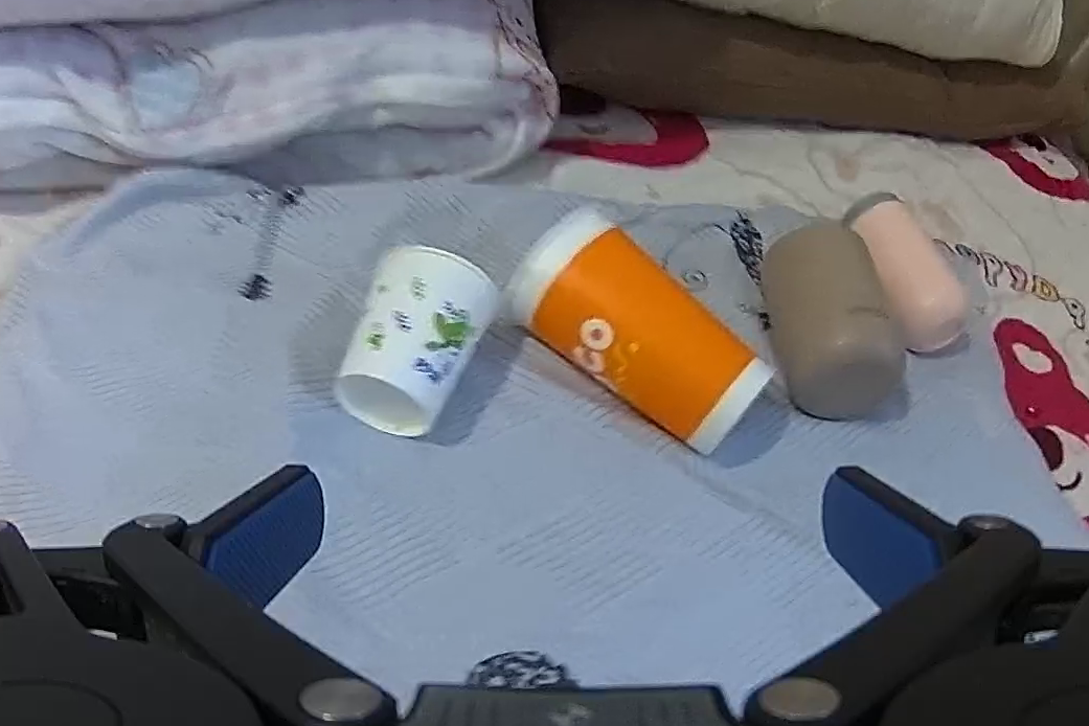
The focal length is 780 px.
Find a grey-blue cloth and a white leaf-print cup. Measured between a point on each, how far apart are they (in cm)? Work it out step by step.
Grey-blue cloth: pixel (163, 356), depth: about 39.3 cm
White leaf-print cup: pixel (430, 309), depth: about 38.1 cm
Gap across the image: about 15.9 cm
Depth gap = 39.3 - 38.1 = 1.2 cm
Total distance = sqrt(gap across the image^2 + depth gap^2) = sqrt(15.9^2 + 1.2^2) = 15.9 cm
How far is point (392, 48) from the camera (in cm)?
48.3
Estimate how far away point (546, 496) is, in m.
0.384
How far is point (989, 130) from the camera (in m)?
0.759
